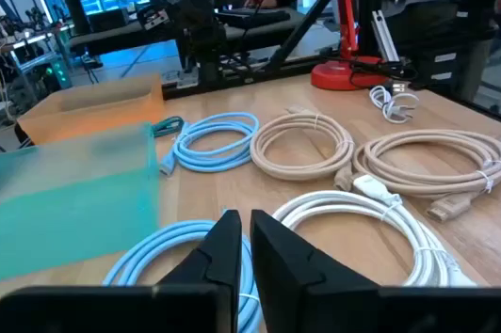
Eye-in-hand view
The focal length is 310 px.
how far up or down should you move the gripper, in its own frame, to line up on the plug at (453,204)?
down 2.7 inches
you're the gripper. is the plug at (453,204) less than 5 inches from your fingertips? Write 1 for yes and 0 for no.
0
